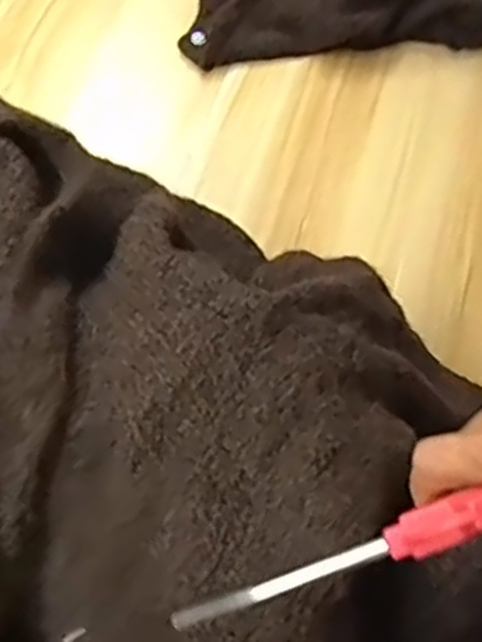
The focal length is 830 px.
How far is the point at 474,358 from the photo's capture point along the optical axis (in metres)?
0.715

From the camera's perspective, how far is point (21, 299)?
44.0 cm

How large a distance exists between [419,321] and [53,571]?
1.391 feet

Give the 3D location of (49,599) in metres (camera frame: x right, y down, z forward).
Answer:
(-0.094, 0.136, 0.413)

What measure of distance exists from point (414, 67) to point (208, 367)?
0.531 meters

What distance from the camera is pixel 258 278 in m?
0.535

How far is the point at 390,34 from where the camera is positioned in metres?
0.815

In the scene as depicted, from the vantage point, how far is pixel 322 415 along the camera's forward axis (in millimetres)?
428

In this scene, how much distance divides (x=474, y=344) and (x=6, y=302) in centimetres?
43.2

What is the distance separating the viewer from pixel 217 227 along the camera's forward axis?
585 millimetres

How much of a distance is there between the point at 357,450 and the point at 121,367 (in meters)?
0.133

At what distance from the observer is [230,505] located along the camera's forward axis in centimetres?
40.2

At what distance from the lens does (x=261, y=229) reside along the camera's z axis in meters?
0.768

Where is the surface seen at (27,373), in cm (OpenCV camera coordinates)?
(-10.9, 2.6, 42.5)

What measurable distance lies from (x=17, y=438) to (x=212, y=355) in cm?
10.7

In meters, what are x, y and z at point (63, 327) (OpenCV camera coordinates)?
(-0.097, 0.003, 0.452)

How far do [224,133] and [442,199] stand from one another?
222 mm

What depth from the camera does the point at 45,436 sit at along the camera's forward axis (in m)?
0.417
